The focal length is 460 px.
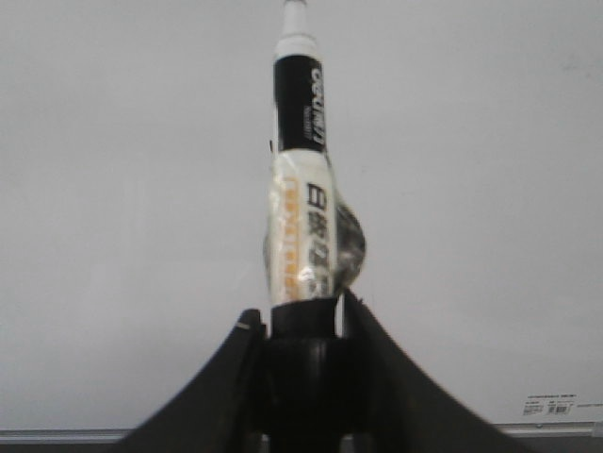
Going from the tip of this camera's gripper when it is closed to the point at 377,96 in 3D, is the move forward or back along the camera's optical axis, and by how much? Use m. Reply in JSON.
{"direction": "forward", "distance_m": 0.188}

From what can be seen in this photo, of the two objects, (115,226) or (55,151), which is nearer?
(55,151)

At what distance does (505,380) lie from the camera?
42.4 centimetres

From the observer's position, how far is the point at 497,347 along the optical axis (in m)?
0.405

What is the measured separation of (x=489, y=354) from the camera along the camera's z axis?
409 millimetres

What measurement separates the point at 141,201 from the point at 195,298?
9.2 cm

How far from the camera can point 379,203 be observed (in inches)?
13.37

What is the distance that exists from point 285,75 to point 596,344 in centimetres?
41.7

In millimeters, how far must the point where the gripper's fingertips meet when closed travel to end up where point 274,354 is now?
29

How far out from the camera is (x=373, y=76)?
0.980 feet

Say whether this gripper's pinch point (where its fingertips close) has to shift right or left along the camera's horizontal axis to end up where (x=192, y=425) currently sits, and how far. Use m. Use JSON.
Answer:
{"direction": "left", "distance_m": 0.018}

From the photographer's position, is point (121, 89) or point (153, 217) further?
point (153, 217)

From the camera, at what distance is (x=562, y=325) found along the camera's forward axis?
394 millimetres

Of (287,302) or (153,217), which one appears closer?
(287,302)

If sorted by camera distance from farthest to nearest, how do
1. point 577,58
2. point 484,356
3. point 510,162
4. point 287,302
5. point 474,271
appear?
1. point 484,356
2. point 474,271
3. point 510,162
4. point 577,58
5. point 287,302

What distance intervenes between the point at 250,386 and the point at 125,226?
0.949ft

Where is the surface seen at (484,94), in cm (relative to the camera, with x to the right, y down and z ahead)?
(12.2, -7.9, 30.6)

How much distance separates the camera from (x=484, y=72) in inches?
11.77

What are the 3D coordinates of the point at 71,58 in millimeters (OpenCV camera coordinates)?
(-140, -97, 289)

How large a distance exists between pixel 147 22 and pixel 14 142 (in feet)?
0.407

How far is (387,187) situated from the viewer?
334mm

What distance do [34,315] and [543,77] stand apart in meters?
0.415

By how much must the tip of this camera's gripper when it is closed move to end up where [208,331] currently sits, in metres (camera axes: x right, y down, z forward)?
(-0.079, 0.065, 0.275)

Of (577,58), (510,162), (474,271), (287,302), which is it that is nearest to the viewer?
(287,302)

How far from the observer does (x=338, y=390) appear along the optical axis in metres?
0.076

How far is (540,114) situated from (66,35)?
306 mm

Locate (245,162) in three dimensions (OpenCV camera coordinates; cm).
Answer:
(-3.7, -3.7, 32.4)
